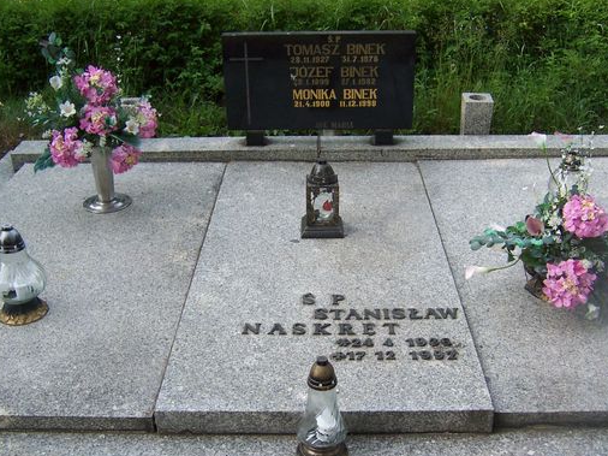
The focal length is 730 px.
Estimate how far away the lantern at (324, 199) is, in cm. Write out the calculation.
Edges: (322, 160), (322, 238)
Real size ≈ 26.8 cm
Size in the image = 238 - 160 = 78 px
Depth = focal length · real size / size in the image = 730 · 26.8 / 78 = 250.8 cm
